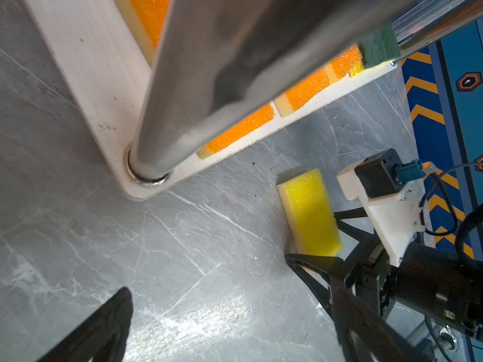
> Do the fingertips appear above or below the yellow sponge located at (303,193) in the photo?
below
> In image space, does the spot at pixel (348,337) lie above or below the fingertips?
below
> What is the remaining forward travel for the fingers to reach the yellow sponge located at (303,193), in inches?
7.2 in
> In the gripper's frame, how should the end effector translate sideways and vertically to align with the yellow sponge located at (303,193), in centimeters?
9.4 cm right, then 5.2 cm down
